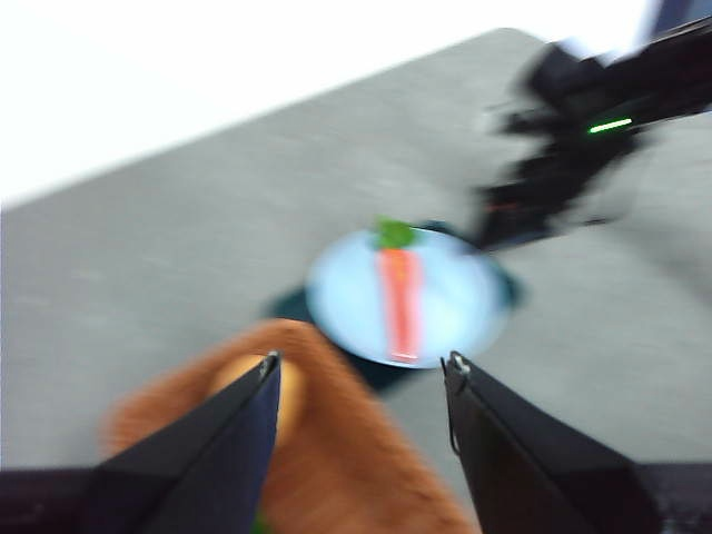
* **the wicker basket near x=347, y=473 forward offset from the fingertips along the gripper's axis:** 236 mm
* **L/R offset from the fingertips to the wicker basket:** 15 mm left
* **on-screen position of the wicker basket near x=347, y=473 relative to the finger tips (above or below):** Below
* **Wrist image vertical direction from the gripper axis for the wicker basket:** Down
